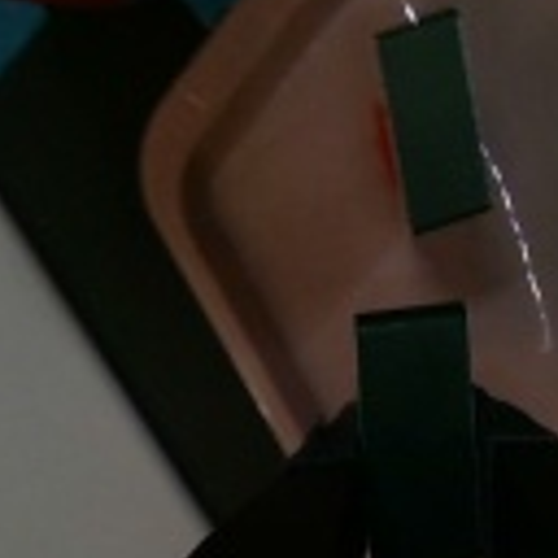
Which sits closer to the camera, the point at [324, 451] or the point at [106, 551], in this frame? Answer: The point at [324, 451].
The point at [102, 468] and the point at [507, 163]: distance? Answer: 131 millimeters.
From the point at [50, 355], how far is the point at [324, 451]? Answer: 112 millimeters.
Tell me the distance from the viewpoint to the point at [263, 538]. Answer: 90 millimeters.
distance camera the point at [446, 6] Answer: 181 millimeters.
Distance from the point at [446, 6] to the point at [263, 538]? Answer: 129 millimeters.
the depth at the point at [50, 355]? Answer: 201 millimeters.
